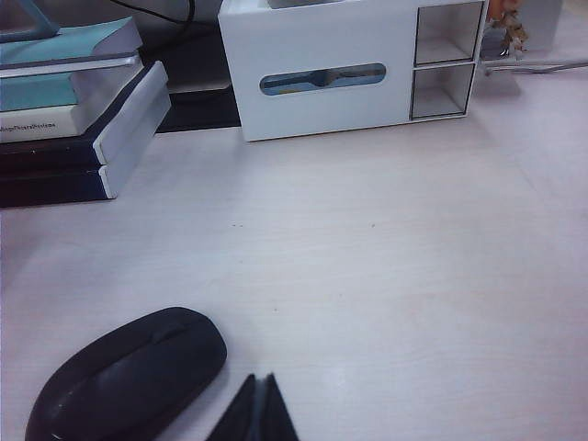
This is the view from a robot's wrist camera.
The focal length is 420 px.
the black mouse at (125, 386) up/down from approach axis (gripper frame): Down 0.085 m
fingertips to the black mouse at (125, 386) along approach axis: 0.061 m
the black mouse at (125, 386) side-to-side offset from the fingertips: Left 0.072 m
